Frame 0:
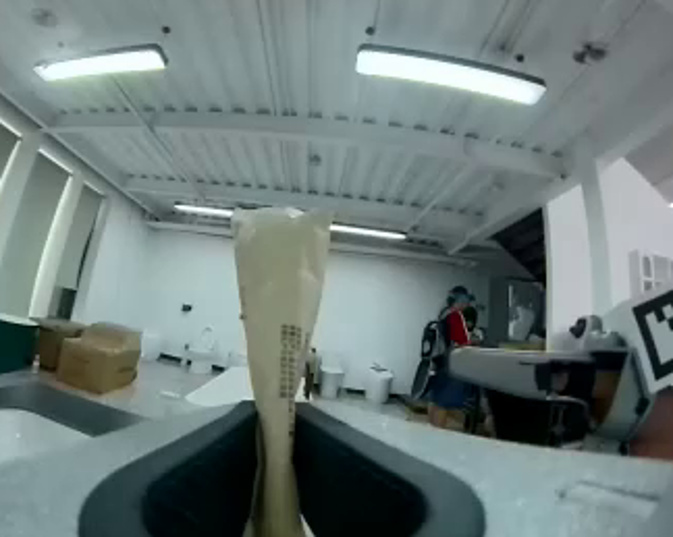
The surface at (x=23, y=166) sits 2.42 meters from the camera.
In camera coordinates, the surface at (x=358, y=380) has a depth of 5.09 meters.
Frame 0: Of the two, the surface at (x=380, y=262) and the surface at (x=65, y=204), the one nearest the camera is the surface at (x=65, y=204).
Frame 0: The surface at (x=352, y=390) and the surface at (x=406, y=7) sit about 4.97 meters from each other.
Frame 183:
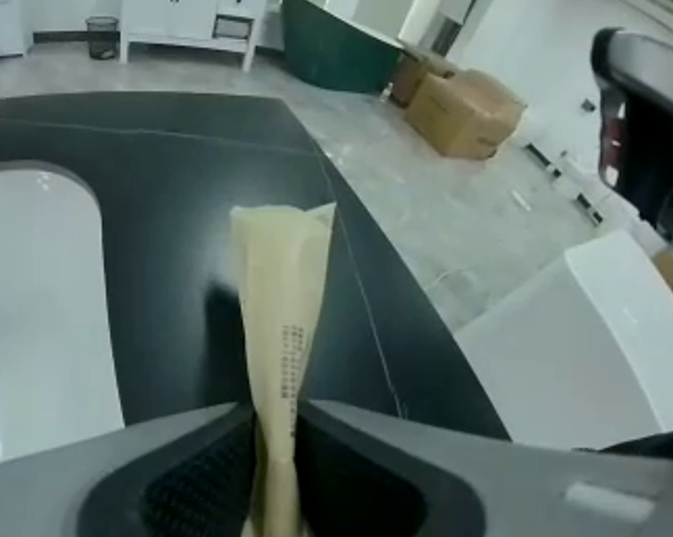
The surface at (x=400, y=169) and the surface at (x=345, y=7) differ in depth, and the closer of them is the surface at (x=400, y=169).
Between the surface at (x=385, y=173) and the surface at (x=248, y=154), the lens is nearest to the surface at (x=248, y=154).
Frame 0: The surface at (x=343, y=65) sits 2.08 meters from the camera.
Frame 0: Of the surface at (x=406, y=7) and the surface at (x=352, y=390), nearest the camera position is the surface at (x=406, y=7).
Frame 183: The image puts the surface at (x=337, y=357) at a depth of 0.17 meters.
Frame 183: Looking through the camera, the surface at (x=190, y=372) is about 0.13 meters away.
